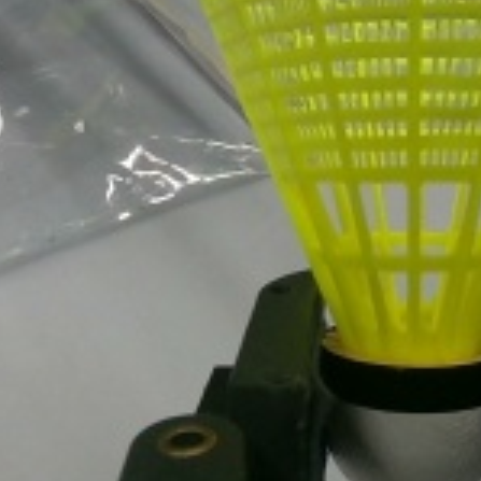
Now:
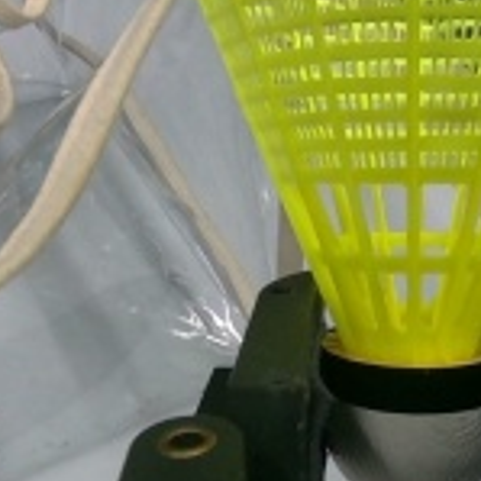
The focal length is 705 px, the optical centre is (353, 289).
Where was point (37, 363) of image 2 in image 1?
[11, 166]
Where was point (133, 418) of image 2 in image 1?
[130, 211]
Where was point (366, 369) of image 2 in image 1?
on the gripper
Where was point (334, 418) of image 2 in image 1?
on the gripper
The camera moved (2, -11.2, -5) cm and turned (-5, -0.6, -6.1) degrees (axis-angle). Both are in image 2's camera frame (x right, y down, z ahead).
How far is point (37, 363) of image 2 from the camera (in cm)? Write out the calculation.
In image 1: (11, 166)
Lens distortion: small
Corrected for the turn = (11, 166) rotated by (5, 0.6, 6.1) degrees = (31, 66)
Parallax in y = 66 - 363 = -297 px
Pixels from centre = 66 - 289 = -223 px
Depth = (focal length × move down - pixels from centre × move ahead) / parallax = (705 × (-11.2) - (-223) × (-5)) / (-297) = (-7896 - 1115) / (-297) = -9011 / (-297) = 30.3 cm
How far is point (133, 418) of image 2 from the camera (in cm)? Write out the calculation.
In image 1: (130, 211)
Lens distortion: small
Corrected for the turn = (130, 211) rotated by (5, 0.6, 6.1) degrees = (148, 125)
Parallax in y = 125 - 418 = -293 px
Pixels from centre = 125 - 289 = -164 px
Depth = (focal length × move down - pixels from centre × move ahead) / parallax = (705 × (-11.2) - (-164) × (-5)) / (-293) = (-7896 - 820) / (-293) = -8716 / (-293) = 29.7 cm
